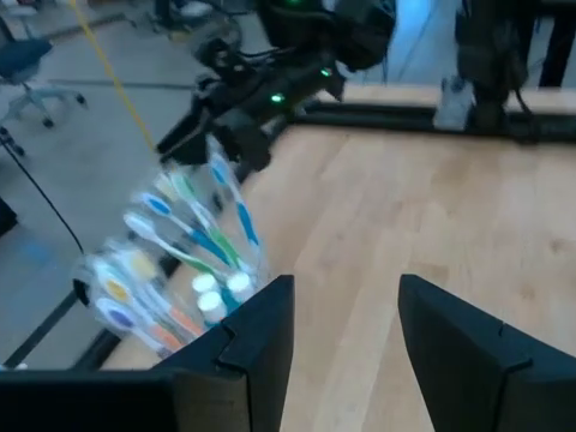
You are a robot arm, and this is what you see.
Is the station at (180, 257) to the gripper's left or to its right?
Going by the photo, left.
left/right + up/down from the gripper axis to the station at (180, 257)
The gripper should go 142 millimetres left and 115 millimetres down.
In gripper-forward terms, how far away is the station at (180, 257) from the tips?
261 millimetres ahead.
